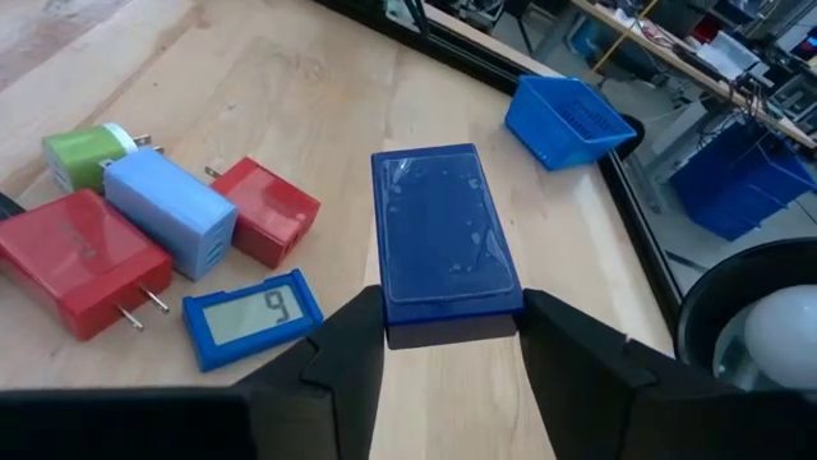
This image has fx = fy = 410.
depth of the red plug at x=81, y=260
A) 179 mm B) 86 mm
A
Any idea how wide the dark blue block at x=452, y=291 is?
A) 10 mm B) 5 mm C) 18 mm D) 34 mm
D
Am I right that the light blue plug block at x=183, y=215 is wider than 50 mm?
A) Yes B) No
B
